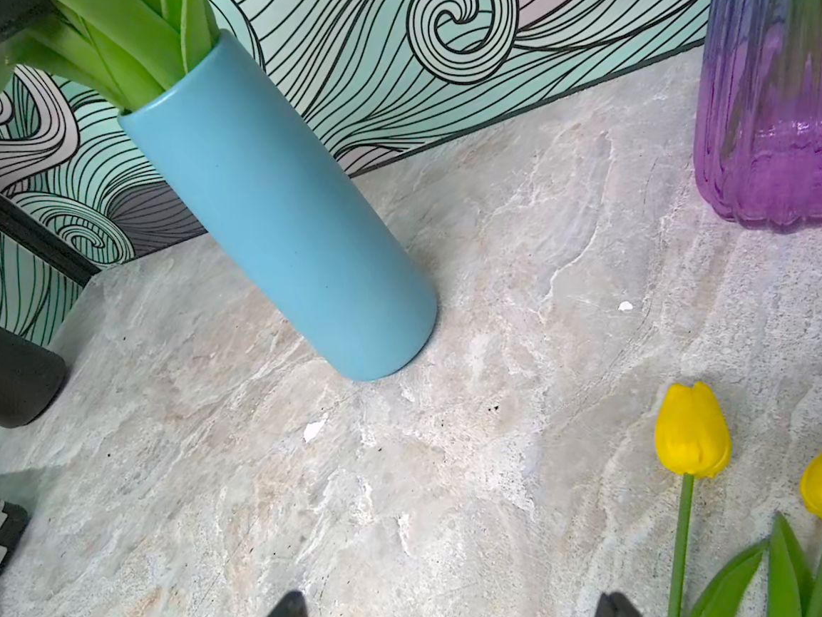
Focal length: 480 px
Does the blue vase at (220,135) surpass 4.5 inches in width?
A: No
B: Yes
A
What's the physical length of the blue vase at (220,135)?
A: 8 inches
B: 17 inches
A
Between the blue vase at (220,135) and the fuzzy green stem at (686,488), what's the distance?
A: 23 inches
B: 16 inches
C: 11 inches
C
